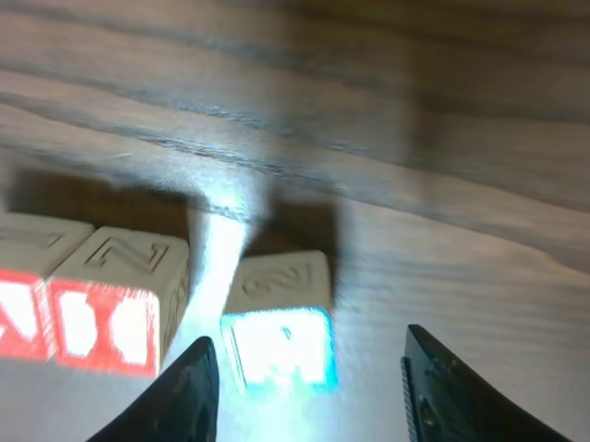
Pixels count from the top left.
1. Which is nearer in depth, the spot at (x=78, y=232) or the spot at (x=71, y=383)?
The spot at (x=78, y=232), by the look of it.
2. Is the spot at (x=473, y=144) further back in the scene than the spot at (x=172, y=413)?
yes
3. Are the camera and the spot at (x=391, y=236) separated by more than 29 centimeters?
no
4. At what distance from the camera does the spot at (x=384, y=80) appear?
The spot at (x=384, y=80) sits about 10.7 centimeters away.
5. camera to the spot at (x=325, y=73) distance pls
Estimated at 10.7 centimeters.
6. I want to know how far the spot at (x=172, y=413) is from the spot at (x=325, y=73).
Close to 8.7 centimeters.
